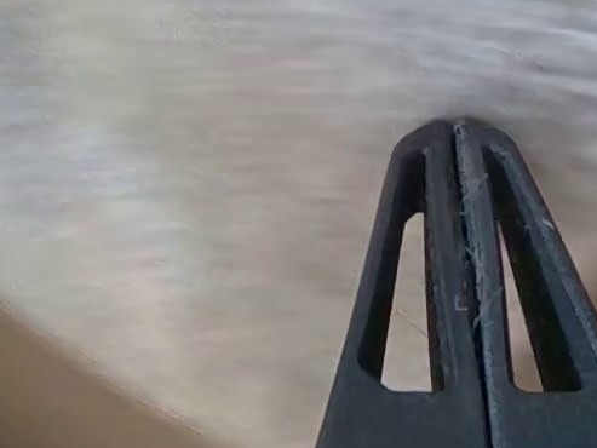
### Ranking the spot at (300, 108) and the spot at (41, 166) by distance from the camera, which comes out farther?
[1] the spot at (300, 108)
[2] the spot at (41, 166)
2

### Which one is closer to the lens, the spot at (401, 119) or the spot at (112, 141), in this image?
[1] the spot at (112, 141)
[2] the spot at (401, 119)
2

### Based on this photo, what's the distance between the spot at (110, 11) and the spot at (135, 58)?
13 millimetres

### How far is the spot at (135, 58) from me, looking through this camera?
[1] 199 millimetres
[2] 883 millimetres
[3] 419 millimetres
1

